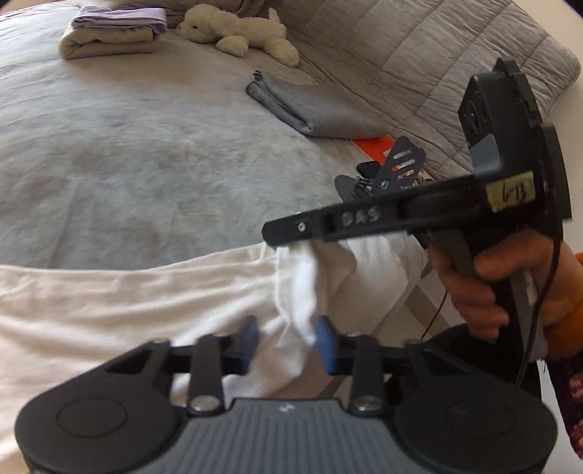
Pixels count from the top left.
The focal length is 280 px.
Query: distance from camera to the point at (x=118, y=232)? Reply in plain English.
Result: The depth is 6.4 inches.
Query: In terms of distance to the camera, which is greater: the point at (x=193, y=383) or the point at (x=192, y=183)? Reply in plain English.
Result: I'd go with the point at (x=192, y=183).
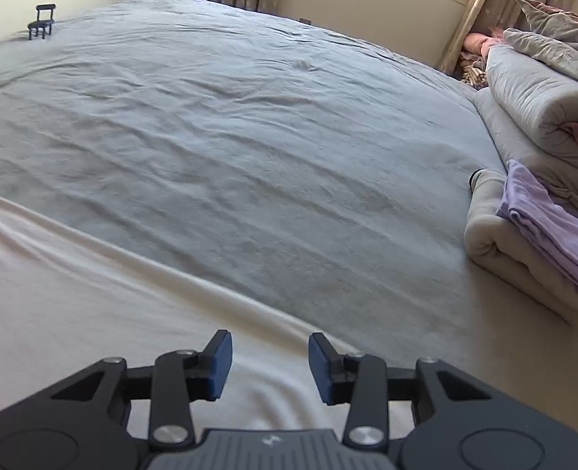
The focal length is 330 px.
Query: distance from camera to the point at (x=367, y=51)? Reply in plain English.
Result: The depth is 38.5 inches.
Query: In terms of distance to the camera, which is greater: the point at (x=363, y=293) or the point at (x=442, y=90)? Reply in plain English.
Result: I'd go with the point at (x=442, y=90).
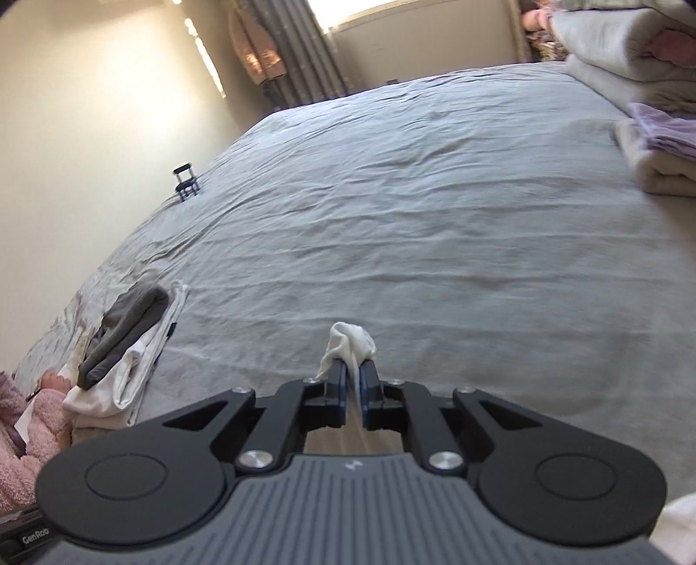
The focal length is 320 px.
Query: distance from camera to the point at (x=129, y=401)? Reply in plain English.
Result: The depth is 11.2 inches.
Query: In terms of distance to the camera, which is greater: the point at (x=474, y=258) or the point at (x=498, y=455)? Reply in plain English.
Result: I'd go with the point at (x=474, y=258).
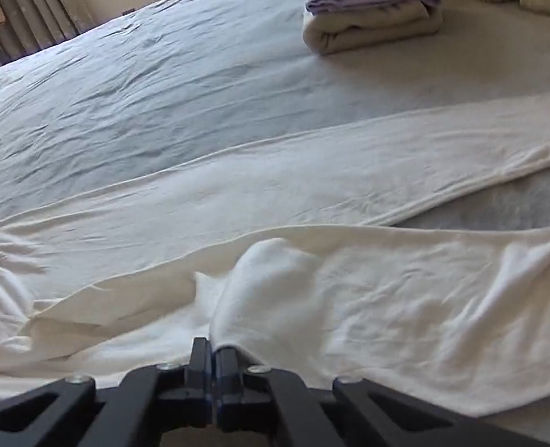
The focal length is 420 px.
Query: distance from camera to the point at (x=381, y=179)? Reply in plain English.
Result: The depth is 12.2 inches.
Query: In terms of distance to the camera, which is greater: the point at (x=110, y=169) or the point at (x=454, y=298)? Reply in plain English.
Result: I'd go with the point at (x=110, y=169).
